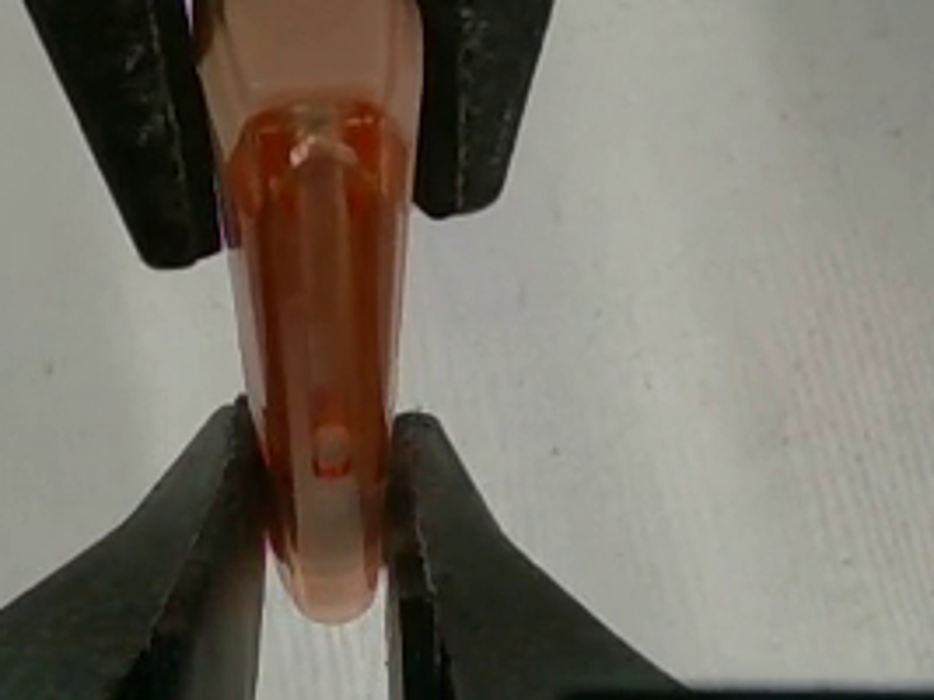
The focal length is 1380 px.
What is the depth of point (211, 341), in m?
0.356
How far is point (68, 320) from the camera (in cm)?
36.6
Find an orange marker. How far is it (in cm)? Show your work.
Position in the image: (306, 19)
Opposite edges: (229, 255), (404, 255)
Apparent size = 404 − 229 = 175 px
Physical size ≈ 1.2 cm
Depth = focal length × physical size / apparent size = 1380 × 1.2 / 175 = 9.5 cm
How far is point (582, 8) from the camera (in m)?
0.342
